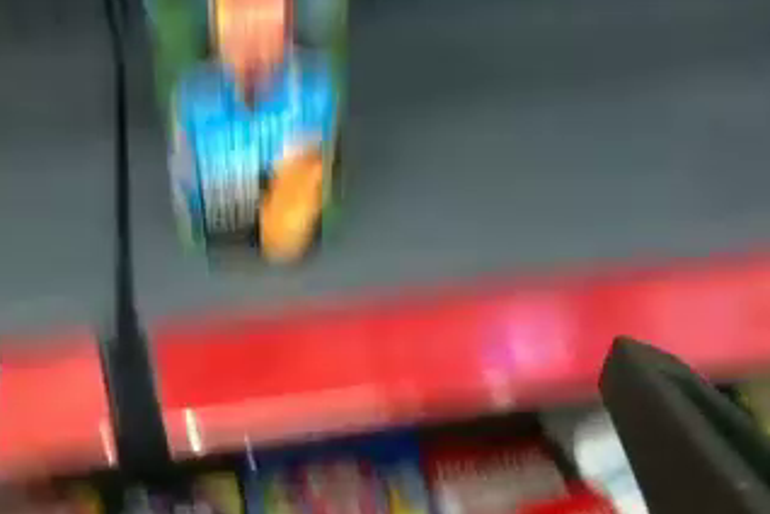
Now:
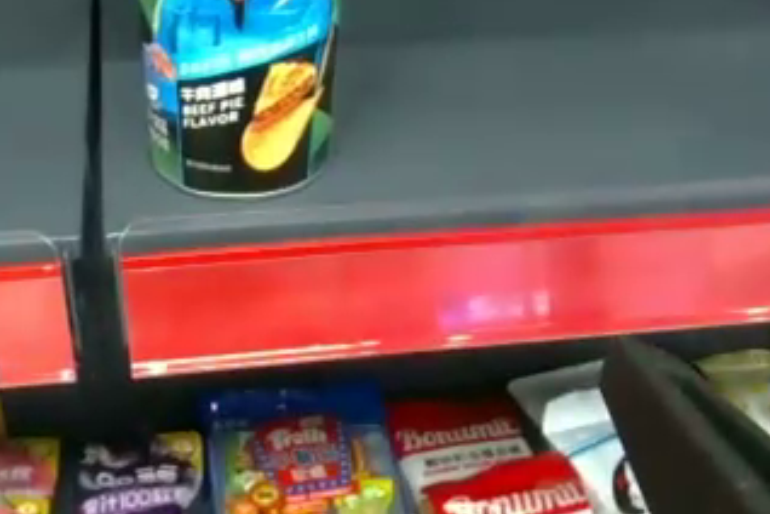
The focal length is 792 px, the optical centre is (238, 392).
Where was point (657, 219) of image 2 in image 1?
[660, 269]
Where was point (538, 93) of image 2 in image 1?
[542, 151]
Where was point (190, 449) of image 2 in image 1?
[228, 500]
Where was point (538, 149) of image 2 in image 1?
[543, 206]
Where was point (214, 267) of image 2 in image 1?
[240, 338]
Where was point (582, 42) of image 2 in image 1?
[584, 97]
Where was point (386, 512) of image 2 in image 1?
out of view
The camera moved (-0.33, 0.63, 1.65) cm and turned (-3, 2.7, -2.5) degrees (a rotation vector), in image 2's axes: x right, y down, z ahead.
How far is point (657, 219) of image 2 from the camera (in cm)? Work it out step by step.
Match in image 1: (660, 269)
Lens distortion: small
Corrected for the turn = (660, 269) rotated by (3, -2.7, 2.5) degrees = (622, 247)
Disparity in x = 622 − 657 = -35 px
Pixels from centre = 622 − 238 = 384 px
Depth = (focal length × move right − pixels from centre × move ahead) ÷ disparity = (792 × (-0.33) − 384 × 1.65) ÷ (-35) = (-261.36 − 633.6) ÷ (-35) = -894.96 ÷ (-35) = 25.6 cm
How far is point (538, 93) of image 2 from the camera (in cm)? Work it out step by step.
Match in image 1: (542, 151)
Lens distortion: small
Corrected for the turn = (542, 151) rotated by (3, -2.7, 2.5) degrees = (516, 122)
Disparity in y = 122 − 93 = 29 px
Pixels from centre = 122 − 392 = -270 px
Depth = (focal length × move down − pixels from centre × move ahead) ÷ disparity = (792 × 0.63 − (-270) × 1.65) ÷ 29 = (498.96 − (-445.5)) ÷ 29 = 944.46 ÷ 29 = 32.6 cm
